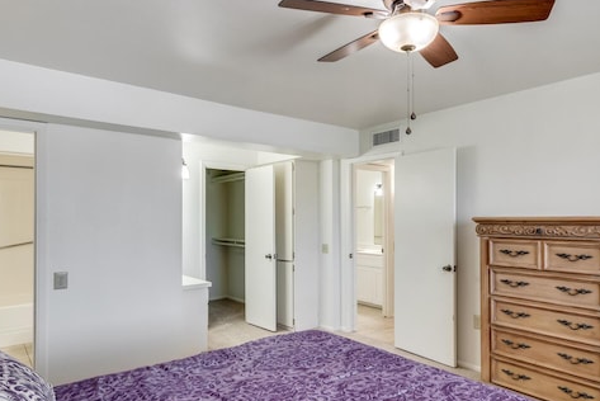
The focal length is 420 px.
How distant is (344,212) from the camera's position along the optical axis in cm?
481

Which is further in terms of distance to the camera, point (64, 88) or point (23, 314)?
point (23, 314)

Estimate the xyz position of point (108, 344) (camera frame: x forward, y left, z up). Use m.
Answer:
(3.20, 1.48, -1.11)

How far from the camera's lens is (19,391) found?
1236 millimetres

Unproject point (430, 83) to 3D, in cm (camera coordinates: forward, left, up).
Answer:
(316, -98, 88)

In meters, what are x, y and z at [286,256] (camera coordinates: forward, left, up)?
(4.98, 0.17, -0.67)

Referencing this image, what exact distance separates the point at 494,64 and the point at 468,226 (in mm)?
1454

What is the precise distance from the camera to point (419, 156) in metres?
3.95

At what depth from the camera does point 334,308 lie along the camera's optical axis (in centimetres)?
484

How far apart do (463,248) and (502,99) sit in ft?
4.23

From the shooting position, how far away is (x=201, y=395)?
166 cm

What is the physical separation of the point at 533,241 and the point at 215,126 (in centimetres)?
254

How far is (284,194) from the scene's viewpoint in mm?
5072

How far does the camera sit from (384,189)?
583 centimetres

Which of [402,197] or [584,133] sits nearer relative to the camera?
[584,133]

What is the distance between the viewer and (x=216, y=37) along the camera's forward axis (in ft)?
7.58

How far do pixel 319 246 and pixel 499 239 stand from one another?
2.31m

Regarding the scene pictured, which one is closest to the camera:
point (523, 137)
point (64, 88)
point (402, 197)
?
point (64, 88)

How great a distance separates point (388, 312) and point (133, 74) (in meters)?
4.32

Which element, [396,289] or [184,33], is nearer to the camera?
[184,33]

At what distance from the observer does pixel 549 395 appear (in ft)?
9.09

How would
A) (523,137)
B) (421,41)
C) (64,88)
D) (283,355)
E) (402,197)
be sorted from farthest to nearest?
(402,197), (523,137), (64,88), (283,355), (421,41)

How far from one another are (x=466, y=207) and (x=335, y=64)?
182 cm
